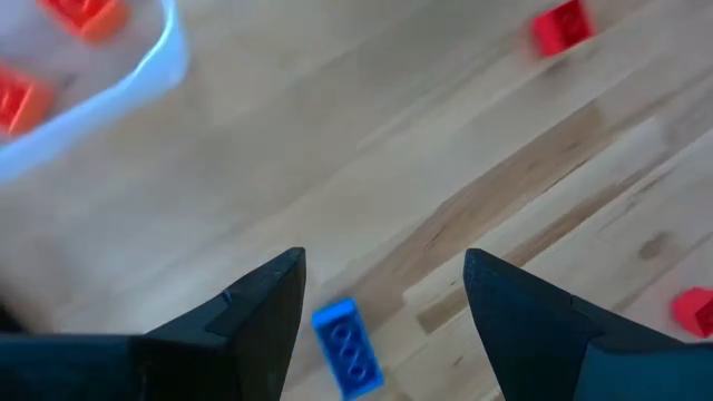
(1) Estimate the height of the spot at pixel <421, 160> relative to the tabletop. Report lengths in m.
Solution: Approx. 0.000 m.
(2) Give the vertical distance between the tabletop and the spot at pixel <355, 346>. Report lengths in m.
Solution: Approx. 0.019 m.
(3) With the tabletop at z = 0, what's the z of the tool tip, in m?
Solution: Approx. 0.157 m.
